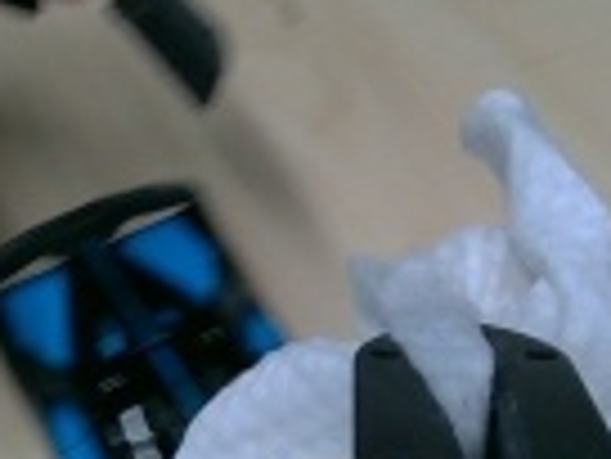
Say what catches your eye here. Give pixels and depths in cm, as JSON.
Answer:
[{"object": "crumpled white wipe", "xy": [550, 245], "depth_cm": 11.8}, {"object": "car", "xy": [119, 344], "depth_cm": 23.8}]

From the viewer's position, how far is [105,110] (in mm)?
357

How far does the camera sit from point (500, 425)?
8.6 cm

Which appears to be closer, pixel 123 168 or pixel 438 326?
pixel 438 326

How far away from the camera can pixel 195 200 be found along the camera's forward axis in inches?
10.69

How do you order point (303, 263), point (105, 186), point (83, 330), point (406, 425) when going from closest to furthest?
point (406, 425)
point (83, 330)
point (303, 263)
point (105, 186)

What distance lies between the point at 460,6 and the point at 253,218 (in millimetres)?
138

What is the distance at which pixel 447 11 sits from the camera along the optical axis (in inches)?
15.20

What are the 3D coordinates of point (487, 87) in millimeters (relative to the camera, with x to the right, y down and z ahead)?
(65, -49, 349)

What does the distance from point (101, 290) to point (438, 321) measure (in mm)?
165

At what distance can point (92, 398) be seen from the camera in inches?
8.98

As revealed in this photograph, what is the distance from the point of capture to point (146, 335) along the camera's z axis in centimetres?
23.9

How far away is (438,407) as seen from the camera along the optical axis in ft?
0.278

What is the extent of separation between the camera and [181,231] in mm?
264

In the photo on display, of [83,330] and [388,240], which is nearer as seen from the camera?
[83,330]

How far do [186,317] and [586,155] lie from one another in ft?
0.493

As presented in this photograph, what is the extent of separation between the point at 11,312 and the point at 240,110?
13.1 centimetres

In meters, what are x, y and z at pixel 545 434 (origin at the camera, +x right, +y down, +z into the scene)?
(0.020, 0.017, 0.077)
